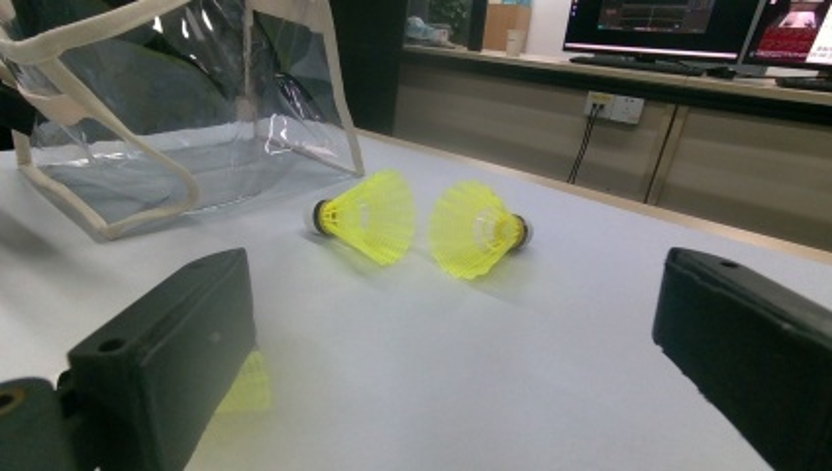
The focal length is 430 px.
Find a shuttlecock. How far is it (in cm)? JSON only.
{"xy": [477, 230], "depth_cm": 30.9}
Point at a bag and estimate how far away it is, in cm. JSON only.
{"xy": [183, 91], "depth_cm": 29.1}
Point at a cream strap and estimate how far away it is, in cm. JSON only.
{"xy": [42, 48], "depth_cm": 21.0}
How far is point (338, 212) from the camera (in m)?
0.304
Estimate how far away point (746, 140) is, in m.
1.233
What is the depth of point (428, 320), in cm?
24.5
